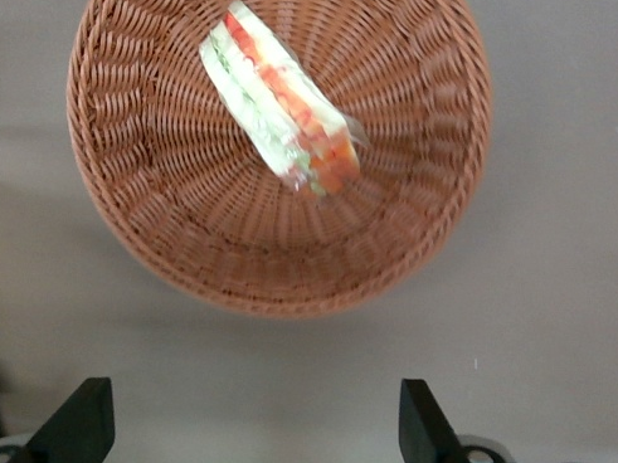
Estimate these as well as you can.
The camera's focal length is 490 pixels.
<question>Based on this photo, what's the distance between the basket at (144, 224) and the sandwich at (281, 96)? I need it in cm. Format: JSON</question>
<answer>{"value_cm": 16.8}</answer>
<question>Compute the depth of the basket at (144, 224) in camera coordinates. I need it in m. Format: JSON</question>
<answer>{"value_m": 0.376}</answer>
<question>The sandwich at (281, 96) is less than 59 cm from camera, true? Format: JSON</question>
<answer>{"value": true}</answer>
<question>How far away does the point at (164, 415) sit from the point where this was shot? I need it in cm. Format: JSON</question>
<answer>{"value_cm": 50.5}</answer>
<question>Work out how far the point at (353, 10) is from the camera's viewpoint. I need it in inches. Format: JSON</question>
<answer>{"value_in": 13.6}</answer>
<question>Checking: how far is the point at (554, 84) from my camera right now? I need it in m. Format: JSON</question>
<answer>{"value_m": 0.372}</answer>
